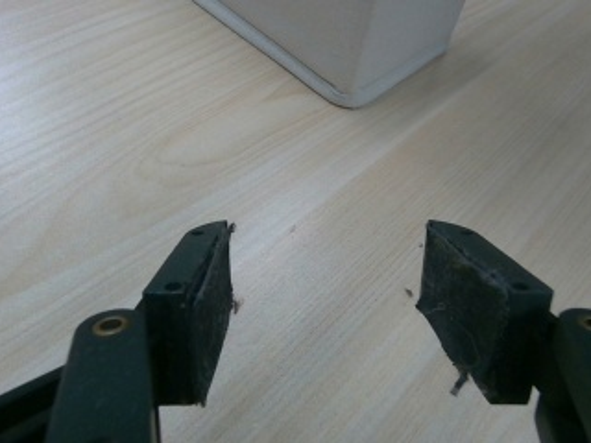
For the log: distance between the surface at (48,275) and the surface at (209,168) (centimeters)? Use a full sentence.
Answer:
The actual distance between the surface at (48,275) and the surface at (209,168) is close to 8.3 centimeters.
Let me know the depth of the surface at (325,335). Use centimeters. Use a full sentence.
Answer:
Measured from the camera, the surface at (325,335) is 16.0 centimeters away.
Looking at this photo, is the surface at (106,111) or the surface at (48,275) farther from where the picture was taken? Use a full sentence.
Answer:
Between the surface at (106,111) and the surface at (48,275), the more distant from the lens is the surface at (106,111).
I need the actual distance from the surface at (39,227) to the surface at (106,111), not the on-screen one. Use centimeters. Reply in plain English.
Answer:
Straight-line distance, the surface at (39,227) to the surface at (106,111): 7.1 centimeters.
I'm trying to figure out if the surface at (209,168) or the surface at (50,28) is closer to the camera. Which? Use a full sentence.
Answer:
Checking the surface at (209,168) against the surface at (50,28), the one with less depth is the surface at (209,168).
